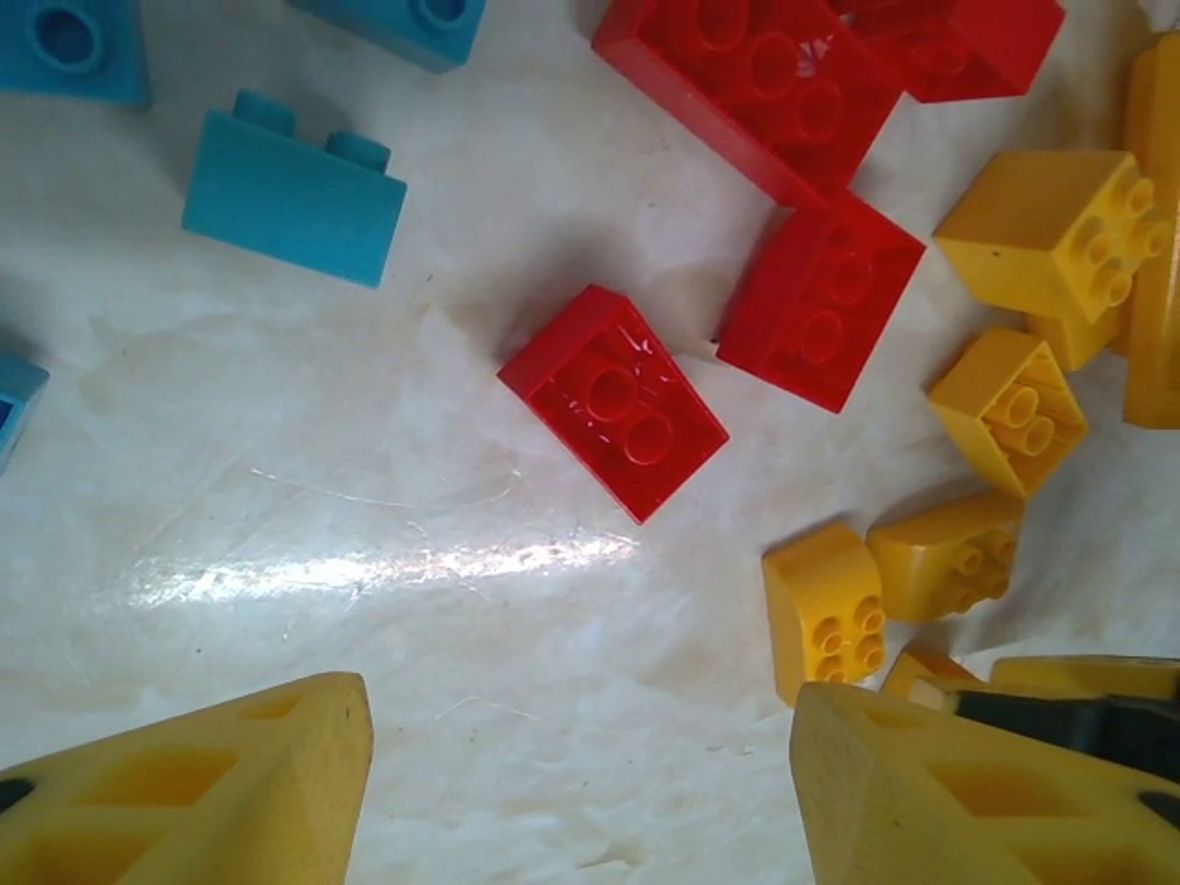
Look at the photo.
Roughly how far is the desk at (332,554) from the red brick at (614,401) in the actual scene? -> 0.078 metres
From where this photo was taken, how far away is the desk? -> 0.176 metres
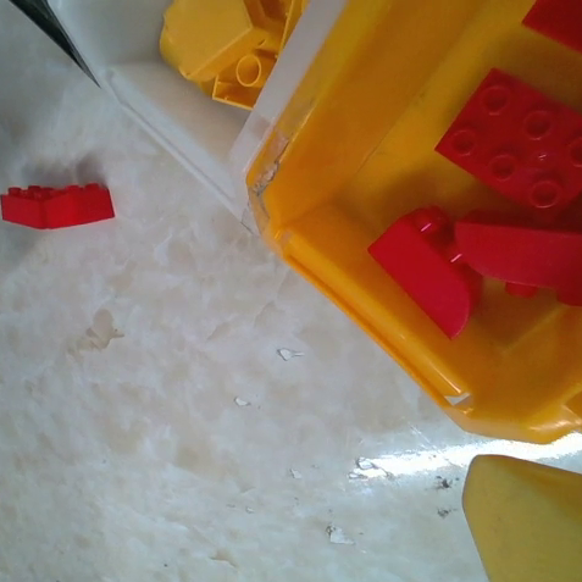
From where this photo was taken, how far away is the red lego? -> 0.310 metres
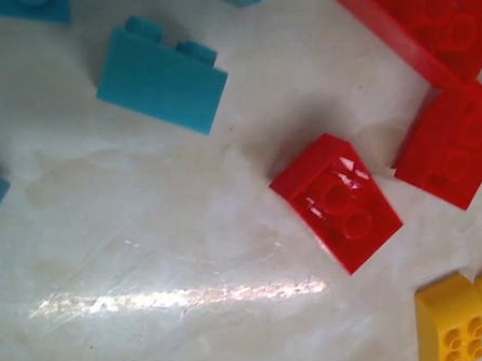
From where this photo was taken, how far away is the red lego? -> 0.164 metres
